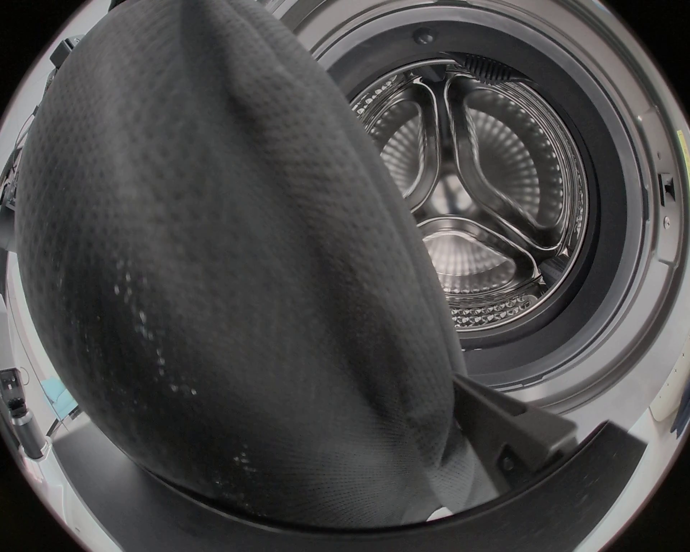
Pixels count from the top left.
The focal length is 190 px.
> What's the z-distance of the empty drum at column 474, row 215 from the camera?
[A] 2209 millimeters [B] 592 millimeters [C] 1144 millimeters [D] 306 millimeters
D
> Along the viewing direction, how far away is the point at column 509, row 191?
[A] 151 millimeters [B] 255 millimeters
B
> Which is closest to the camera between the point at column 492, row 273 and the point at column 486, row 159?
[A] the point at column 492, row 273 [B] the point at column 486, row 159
B
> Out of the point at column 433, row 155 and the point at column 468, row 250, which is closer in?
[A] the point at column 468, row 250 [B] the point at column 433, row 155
B
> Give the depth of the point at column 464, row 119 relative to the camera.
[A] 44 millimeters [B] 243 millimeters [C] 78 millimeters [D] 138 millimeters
B
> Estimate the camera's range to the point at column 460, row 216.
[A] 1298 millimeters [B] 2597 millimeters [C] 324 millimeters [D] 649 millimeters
C
